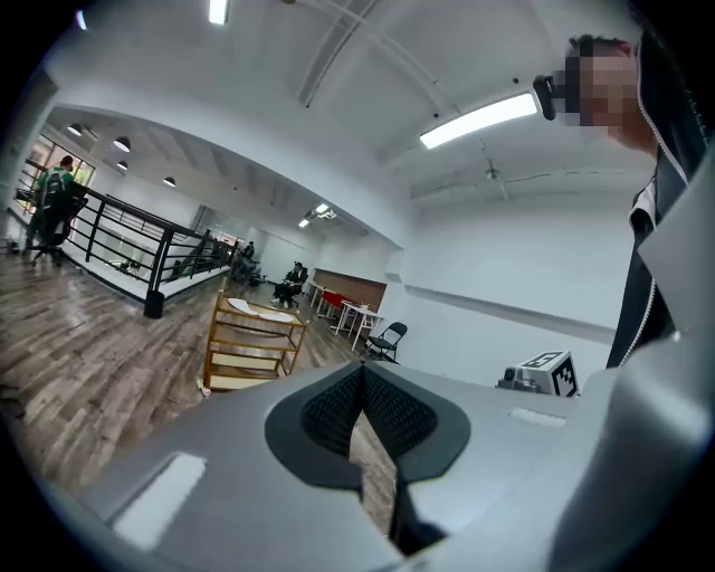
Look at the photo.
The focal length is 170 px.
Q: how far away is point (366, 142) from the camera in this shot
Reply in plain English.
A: Looks like 2.34 metres.
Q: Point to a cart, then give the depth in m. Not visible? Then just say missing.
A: (251, 337), 1.14 metres
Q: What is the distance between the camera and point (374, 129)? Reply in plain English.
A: Close to 2.04 metres.
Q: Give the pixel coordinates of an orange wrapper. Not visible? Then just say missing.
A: missing
